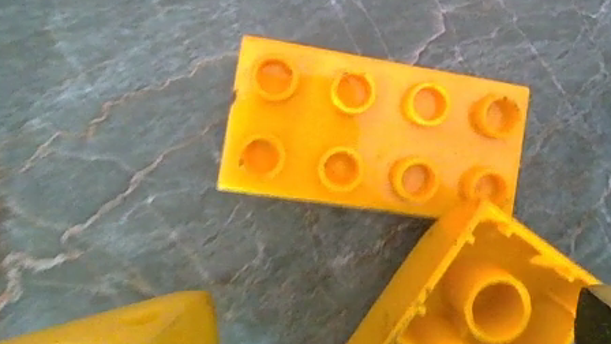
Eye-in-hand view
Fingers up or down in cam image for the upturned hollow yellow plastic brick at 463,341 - down
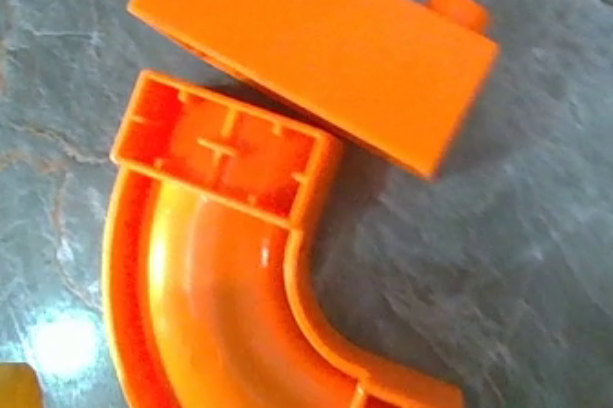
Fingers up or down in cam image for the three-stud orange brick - up
